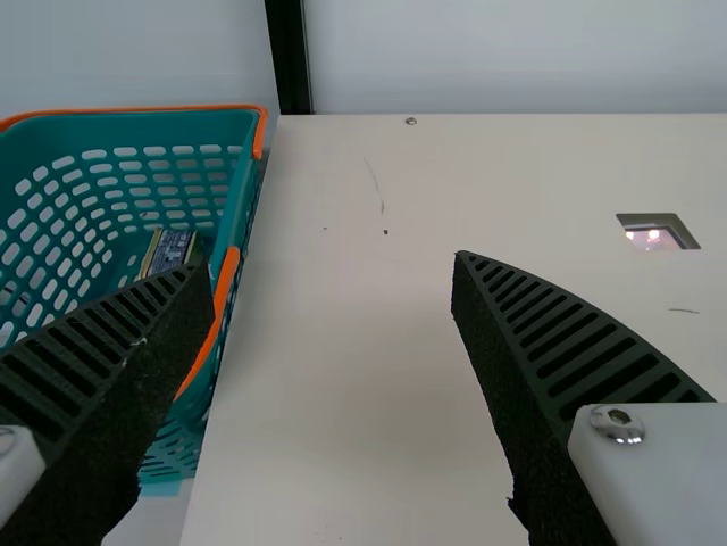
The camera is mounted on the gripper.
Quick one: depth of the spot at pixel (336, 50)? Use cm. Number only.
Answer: 55.9
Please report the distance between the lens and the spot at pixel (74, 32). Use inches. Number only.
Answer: 21.3
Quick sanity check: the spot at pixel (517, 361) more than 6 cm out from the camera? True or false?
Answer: true
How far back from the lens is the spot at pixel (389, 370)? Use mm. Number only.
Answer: 344
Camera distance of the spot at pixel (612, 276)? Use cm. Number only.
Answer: 40.2
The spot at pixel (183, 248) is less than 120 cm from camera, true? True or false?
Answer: true
